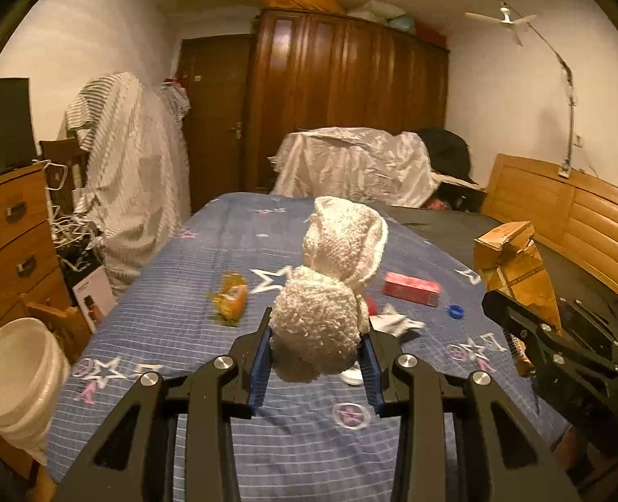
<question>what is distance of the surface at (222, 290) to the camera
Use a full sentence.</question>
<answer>Measured from the camera, the surface at (222, 290) is 40.3 cm away.</answer>
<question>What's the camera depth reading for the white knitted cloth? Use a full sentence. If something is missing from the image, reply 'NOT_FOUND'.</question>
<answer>The z-distance from the camera to the white knitted cloth is 8.2 cm.</answer>
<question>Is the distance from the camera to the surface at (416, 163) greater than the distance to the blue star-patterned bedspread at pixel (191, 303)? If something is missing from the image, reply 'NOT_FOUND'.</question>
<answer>yes</answer>
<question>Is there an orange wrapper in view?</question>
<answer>yes</answer>
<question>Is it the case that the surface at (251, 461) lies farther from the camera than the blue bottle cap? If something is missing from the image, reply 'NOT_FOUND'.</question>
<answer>no</answer>
